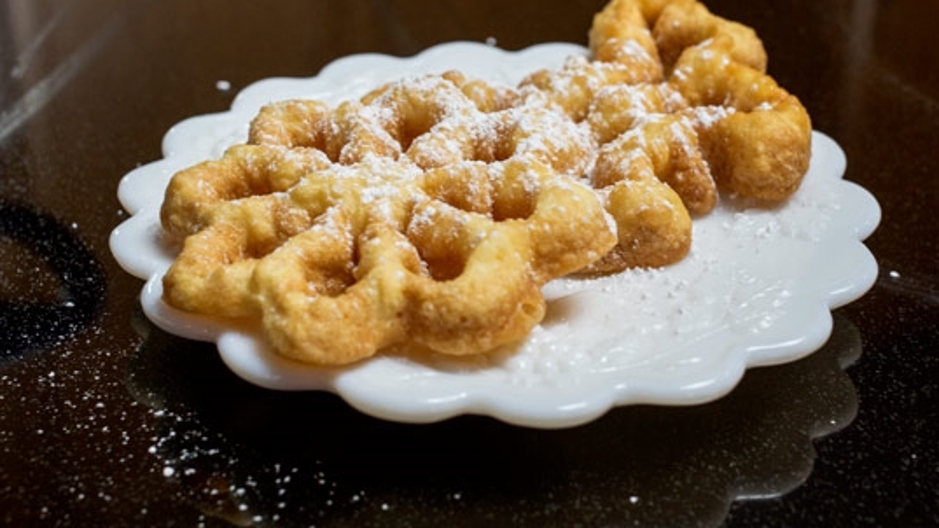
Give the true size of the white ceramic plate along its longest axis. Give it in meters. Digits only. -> 0.203
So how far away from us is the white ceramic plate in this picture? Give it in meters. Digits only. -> 0.561
